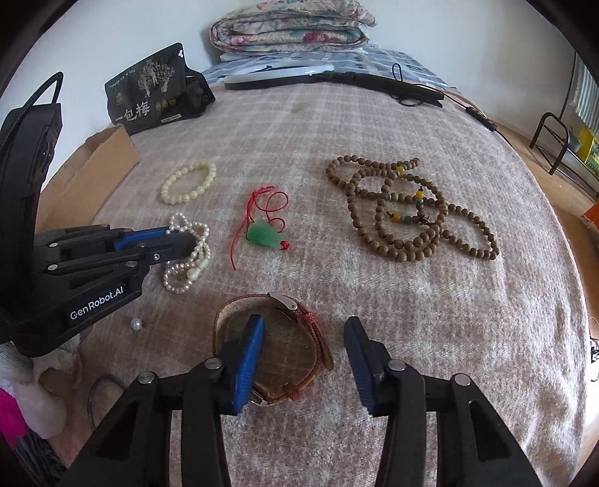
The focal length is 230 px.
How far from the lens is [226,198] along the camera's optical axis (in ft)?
0.591

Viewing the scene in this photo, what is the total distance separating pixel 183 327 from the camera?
128 mm

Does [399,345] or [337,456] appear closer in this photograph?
[337,456]

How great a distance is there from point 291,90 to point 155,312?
1.282 ft

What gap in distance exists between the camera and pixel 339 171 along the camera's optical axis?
18.7cm

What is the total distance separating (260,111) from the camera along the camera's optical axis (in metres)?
0.277

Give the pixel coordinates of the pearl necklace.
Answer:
(194, 273)

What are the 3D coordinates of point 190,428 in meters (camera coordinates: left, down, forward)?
(0.030, 0.046, 0.045)

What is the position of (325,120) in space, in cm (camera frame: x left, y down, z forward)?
(-3.0, -17.1, 24.5)

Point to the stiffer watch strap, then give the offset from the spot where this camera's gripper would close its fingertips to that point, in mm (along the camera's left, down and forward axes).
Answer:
(318, 336), offset (-7, 0, -22)

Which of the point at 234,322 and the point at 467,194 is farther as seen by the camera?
the point at 467,194

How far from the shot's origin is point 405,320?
4.74 inches

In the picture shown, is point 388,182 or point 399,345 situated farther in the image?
point 388,182

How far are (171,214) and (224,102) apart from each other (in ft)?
0.929

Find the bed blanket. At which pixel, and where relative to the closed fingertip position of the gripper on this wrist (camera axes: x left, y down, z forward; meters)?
[412, 318], offset (-0.063, -0.003, -0.009)

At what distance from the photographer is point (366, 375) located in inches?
2.95

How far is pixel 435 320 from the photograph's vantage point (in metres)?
0.117

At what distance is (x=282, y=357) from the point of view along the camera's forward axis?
11.7 centimetres

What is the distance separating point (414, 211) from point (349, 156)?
0.250 ft

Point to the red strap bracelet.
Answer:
(273, 348)

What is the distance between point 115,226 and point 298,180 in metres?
0.196
